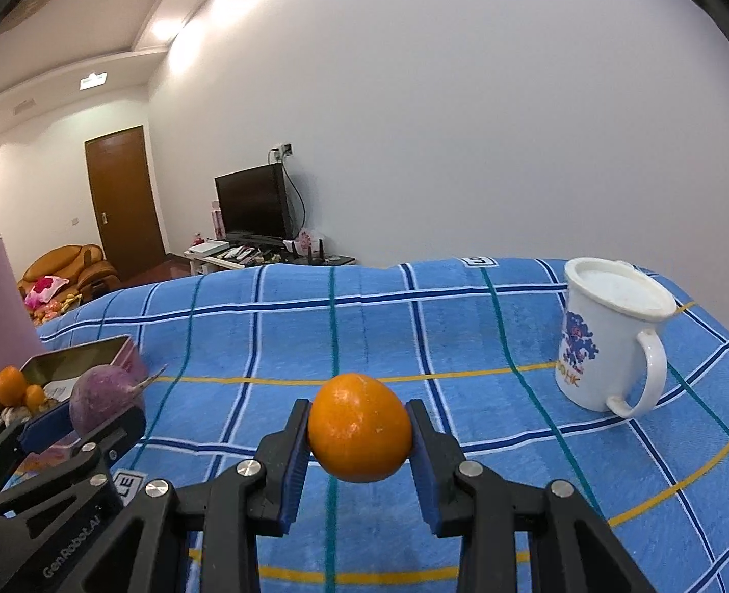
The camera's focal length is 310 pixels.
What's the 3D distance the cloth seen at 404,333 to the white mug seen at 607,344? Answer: About 17.4 cm apart.
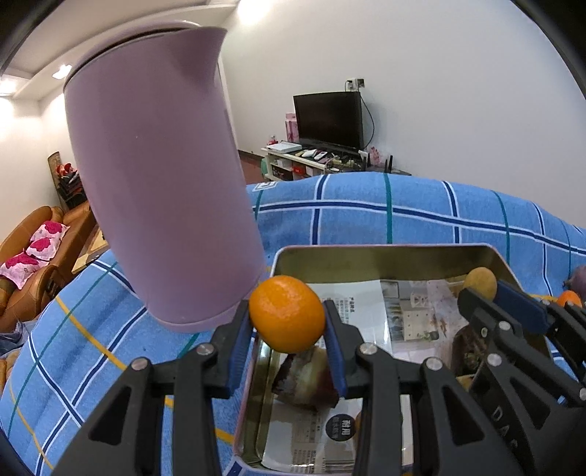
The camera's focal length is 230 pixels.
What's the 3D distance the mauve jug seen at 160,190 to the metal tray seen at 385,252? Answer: About 16.4 cm apart.
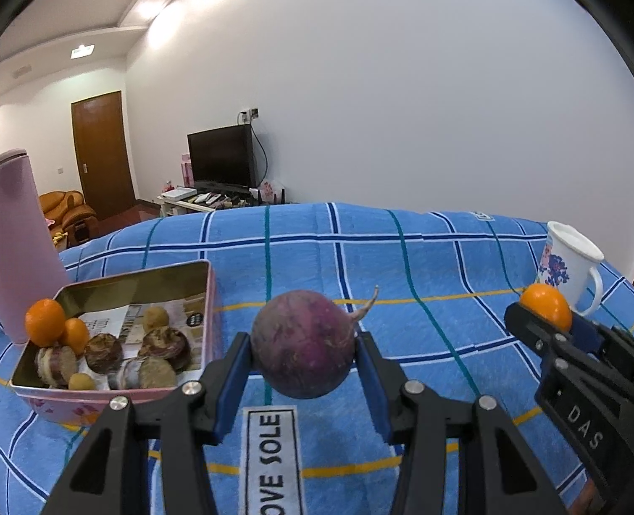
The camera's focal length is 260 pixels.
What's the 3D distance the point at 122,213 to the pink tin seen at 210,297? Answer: About 438.4 cm apart.
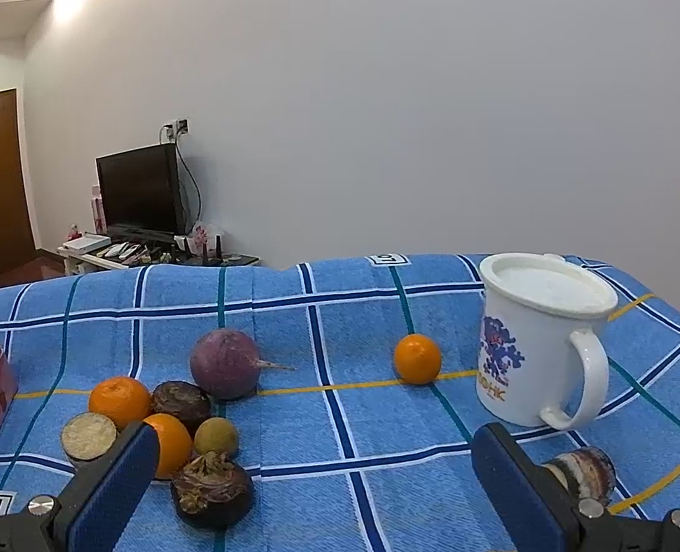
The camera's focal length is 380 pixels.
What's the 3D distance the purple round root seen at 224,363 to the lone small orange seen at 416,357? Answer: About 13.7 cm apart.
